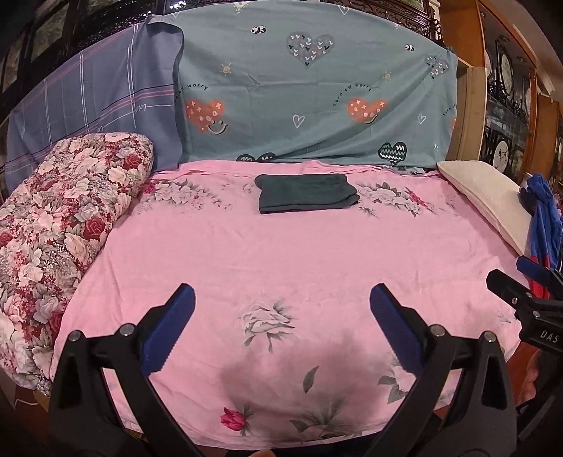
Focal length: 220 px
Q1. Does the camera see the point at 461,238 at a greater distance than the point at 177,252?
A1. Yes.

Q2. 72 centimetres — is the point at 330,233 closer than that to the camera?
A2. Yes.

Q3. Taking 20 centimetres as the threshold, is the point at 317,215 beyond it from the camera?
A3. Yes.

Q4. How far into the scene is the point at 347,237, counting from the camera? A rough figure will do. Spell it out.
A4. Forty-seven centimetres.

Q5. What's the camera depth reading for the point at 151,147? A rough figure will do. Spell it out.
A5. Sixty-six centimetres.

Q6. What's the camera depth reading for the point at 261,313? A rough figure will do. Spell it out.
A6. Thirty centimetres.

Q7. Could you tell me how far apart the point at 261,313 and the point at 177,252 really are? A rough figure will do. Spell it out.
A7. Twenty-three centimetres.

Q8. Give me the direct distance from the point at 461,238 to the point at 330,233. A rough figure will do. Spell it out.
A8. Forty-three centimetres.

